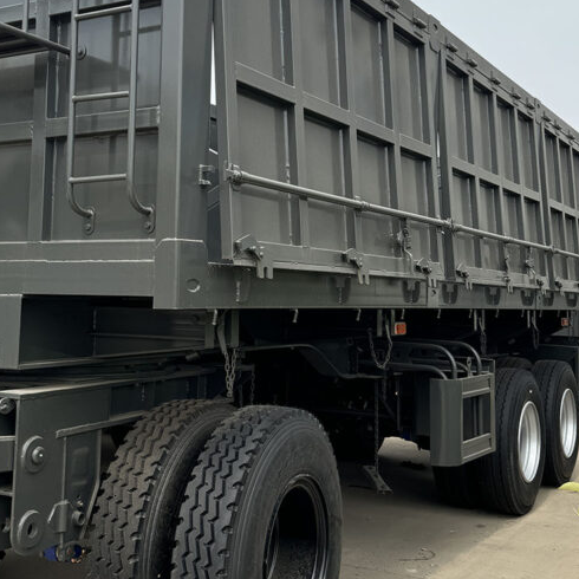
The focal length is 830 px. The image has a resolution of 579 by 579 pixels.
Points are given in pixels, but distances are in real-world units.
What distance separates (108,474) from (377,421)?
10.0 feet

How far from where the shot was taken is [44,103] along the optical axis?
131 inches

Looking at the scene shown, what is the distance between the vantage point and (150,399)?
12.4ft

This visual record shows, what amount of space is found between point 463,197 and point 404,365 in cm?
122

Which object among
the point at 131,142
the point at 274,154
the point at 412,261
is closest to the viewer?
the point at 131,142

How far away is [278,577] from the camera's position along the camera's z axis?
12.8 feet

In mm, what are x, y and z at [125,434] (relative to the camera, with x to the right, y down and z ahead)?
(-750, 661, 3793)

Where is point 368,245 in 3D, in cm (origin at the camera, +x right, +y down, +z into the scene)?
(40, -23, 430)

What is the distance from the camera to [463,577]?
5.26 m

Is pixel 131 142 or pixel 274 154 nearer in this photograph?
pixel 131 142

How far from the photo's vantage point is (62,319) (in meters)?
3.50

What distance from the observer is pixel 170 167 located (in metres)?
3.01

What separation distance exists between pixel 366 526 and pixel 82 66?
435 cm

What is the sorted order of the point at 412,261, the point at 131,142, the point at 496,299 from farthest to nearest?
1. the point at 496,299
2. the point at 412,261
3. the point at 131,142

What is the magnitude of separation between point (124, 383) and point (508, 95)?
4.52 meters

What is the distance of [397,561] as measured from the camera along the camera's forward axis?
5548 millimetres

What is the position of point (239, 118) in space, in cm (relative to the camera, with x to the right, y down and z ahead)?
(-20, -69, 330)

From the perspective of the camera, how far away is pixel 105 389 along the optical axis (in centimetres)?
348

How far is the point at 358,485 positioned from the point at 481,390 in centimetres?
164

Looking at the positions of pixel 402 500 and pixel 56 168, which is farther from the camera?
pixel 402 500

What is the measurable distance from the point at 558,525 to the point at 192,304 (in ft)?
15.4

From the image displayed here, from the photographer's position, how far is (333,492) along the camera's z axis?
396 centimetres

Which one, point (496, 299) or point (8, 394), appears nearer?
point (8, 394)
